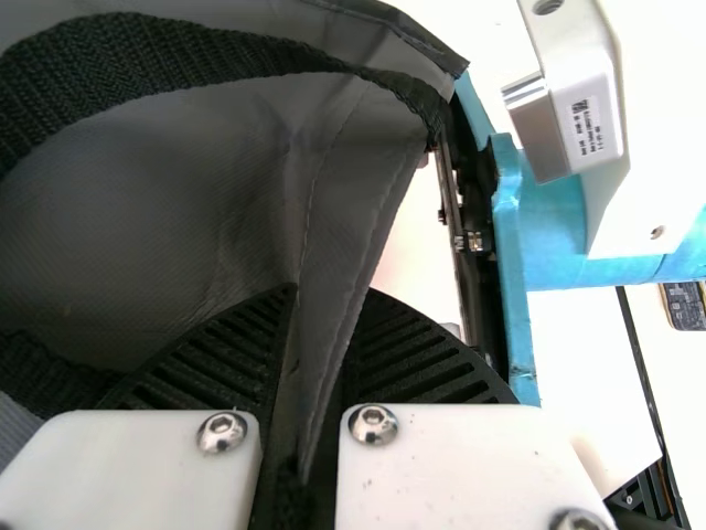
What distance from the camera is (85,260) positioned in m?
0.156

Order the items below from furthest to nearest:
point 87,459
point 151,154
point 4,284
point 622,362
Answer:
point 622,362 → point 151,154 → point 4,284 → point 87,459

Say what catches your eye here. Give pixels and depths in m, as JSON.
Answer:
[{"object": "bag", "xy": [167, 211], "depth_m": 0.176}]

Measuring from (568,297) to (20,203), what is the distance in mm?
451

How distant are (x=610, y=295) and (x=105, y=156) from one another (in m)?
0.497

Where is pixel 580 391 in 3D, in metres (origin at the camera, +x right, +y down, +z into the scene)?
(0.232, 0.135, 0.434)

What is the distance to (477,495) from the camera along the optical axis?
0.203ft

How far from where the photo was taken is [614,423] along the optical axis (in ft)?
1.488

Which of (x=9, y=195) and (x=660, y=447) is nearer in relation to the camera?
(x=9, y=195)

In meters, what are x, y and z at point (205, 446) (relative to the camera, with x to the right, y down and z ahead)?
(-0.024, 0.030, 0.069)

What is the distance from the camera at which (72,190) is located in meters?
0.159

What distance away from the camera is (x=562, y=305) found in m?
0.435

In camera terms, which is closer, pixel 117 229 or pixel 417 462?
pixel 417 462

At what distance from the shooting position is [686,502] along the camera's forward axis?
49.6cm

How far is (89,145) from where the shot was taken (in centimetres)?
16.5

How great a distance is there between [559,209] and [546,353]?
0.316 metres

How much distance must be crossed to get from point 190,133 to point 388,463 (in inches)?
6.56

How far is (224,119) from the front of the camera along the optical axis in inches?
7.66
